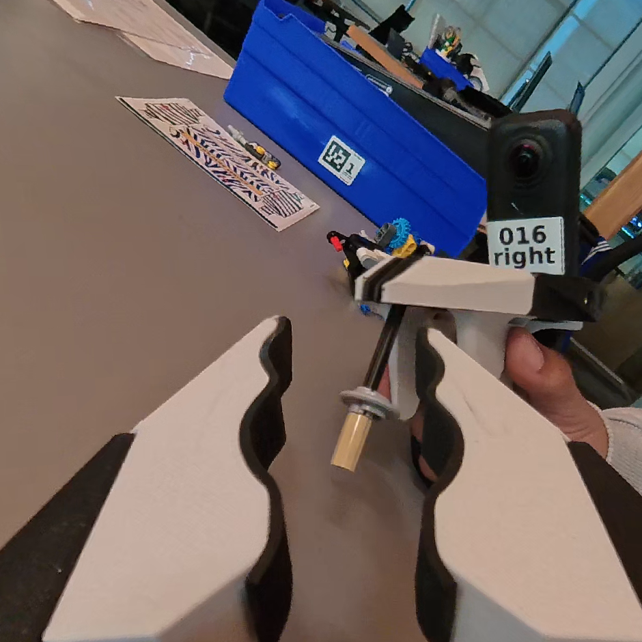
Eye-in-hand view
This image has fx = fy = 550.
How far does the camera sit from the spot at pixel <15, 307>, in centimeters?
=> about 21.2cm
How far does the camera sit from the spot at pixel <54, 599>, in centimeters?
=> about 6.7cm
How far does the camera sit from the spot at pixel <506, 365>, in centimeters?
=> about 21.7cm
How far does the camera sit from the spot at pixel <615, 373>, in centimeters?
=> about 426.1cm
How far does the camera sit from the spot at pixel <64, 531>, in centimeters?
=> about 7.6cm
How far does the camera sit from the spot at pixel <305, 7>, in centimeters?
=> about 406.5cm
